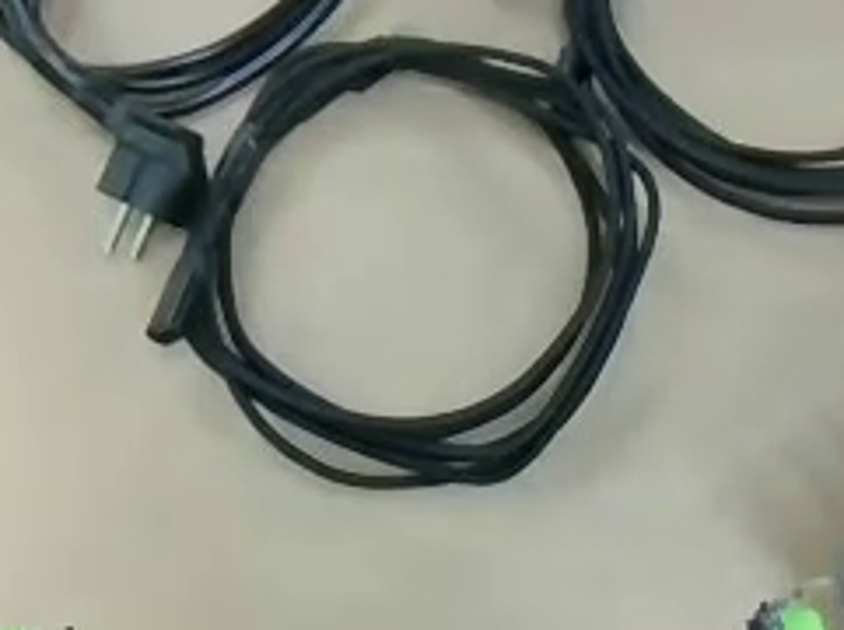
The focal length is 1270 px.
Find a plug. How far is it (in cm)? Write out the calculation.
Location: (155, 176)
Opposite edges: (99, 178), (203, 191)
Size in the image = sqrt((203 - 99)**2 + (191 - 178)**2) = 105 px
Real size ~ 3.9 cm
Depth = focal length * real size / size in the image = 1270 * 3.9 / 105 = 47.2 cm
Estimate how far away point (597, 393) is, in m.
0.422
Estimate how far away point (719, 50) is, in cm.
47.3
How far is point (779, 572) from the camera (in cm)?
39.1
